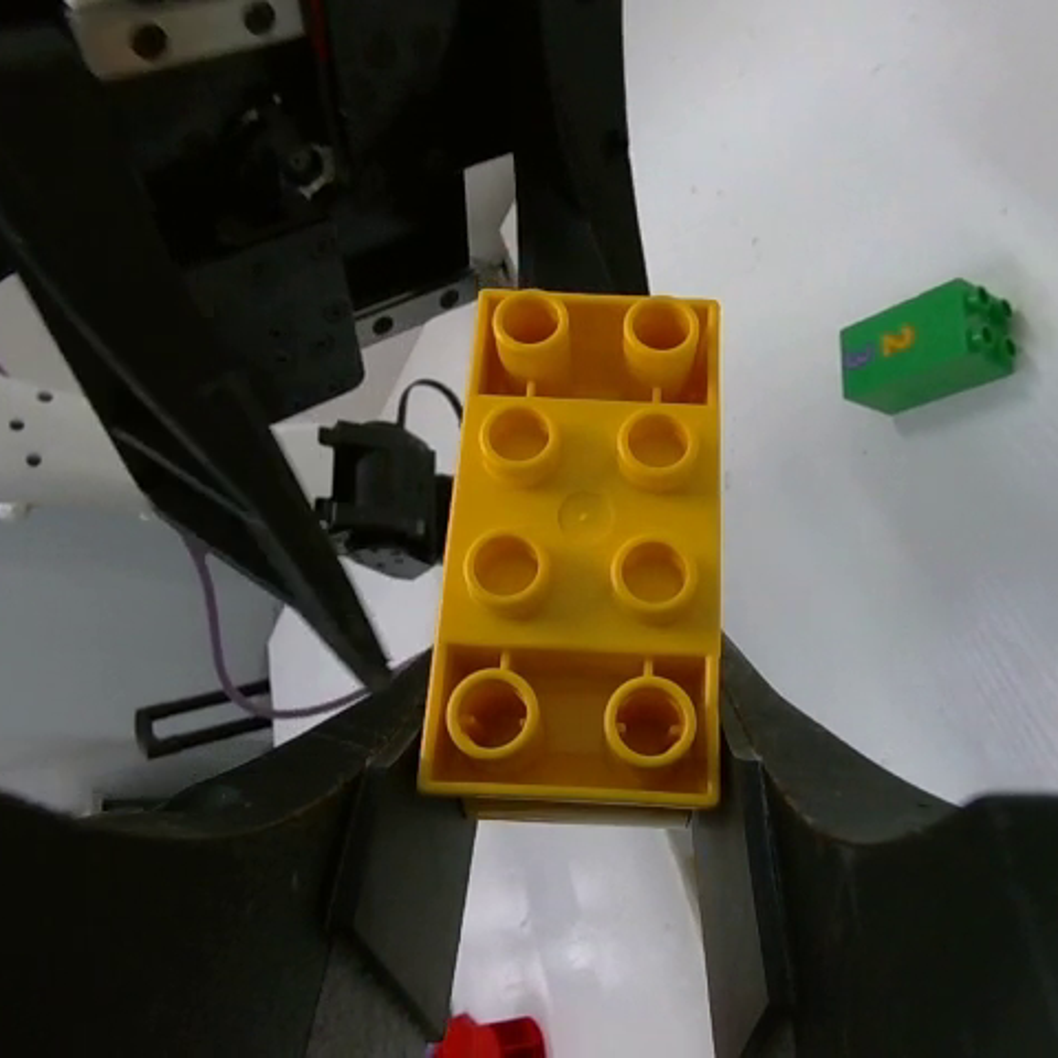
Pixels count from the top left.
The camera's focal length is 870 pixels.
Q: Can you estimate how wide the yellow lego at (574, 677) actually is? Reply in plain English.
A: Something like 3.1 cm.
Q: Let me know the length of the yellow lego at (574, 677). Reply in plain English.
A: About 6.1 cm, I think.
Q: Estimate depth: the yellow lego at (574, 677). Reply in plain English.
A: The yellow lego at (574, 677) sits about 9.6 cm away.
